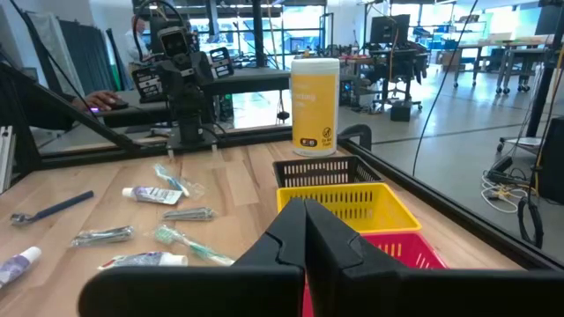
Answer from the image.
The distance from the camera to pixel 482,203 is 200.1 centimeters.
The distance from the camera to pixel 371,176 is 45.4 centimeters.
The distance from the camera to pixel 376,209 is 40.2 centimeters.
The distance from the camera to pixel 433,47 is 451.6 centimeters.
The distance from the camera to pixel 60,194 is 52.9 centimeters.
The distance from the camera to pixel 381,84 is 456.9 centimeters.
